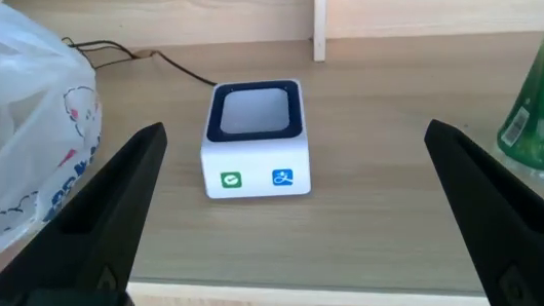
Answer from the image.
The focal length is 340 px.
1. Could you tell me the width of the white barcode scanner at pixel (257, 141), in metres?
Just about 0.091 m.
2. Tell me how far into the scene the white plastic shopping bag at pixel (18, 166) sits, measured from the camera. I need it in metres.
It's roughly 0.293 m from the lens.
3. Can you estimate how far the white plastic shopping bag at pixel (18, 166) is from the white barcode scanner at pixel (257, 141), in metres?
I get 0.210 m.
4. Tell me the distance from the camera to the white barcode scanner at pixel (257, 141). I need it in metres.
Its depth is about 0.287 m.
